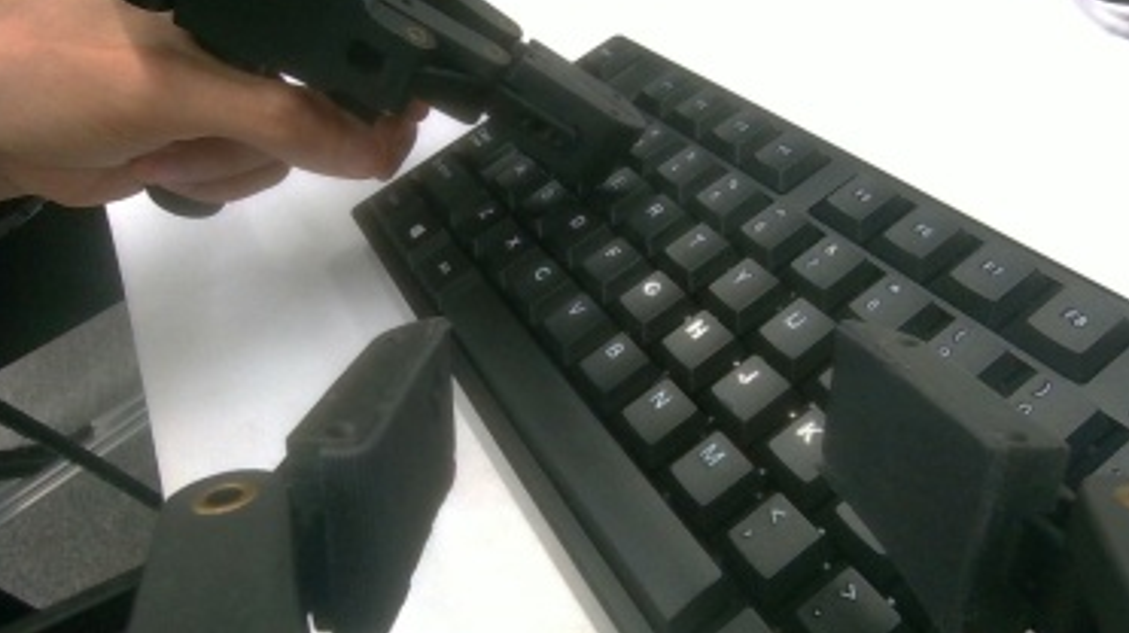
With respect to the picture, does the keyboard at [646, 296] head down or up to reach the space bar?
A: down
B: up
A: down
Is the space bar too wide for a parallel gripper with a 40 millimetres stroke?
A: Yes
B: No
B: No
